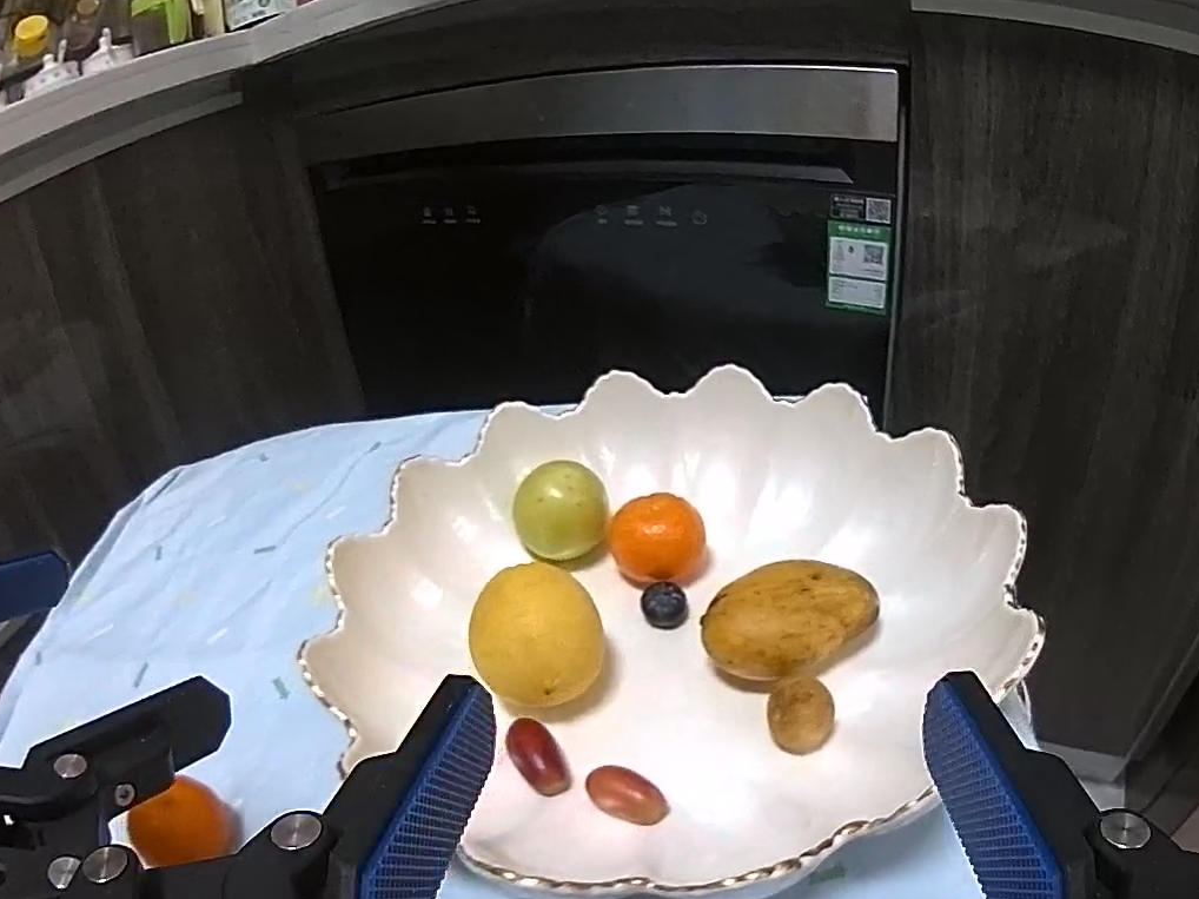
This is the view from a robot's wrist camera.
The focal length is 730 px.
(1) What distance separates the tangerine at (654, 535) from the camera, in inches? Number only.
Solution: 13.0
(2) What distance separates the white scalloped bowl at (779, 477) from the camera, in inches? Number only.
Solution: 14.7
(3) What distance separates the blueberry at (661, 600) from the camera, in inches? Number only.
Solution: 12.6
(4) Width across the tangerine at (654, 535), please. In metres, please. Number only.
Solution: 0.045
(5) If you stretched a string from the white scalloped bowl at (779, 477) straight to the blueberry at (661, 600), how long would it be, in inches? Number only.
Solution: 3.8
